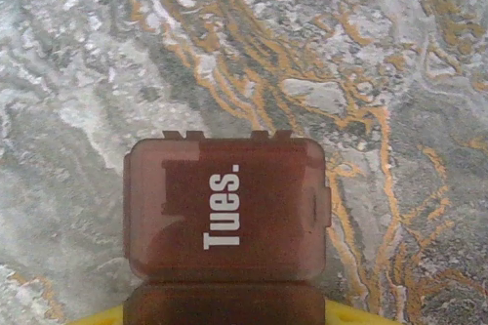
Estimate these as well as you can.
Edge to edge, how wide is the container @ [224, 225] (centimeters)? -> 2.7 cm
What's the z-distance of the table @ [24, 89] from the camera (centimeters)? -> 9.9 cm
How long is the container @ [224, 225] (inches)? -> 1.6 in
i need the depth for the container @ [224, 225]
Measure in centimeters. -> 7.4 cm
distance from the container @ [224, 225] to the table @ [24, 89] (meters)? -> 0.066 m
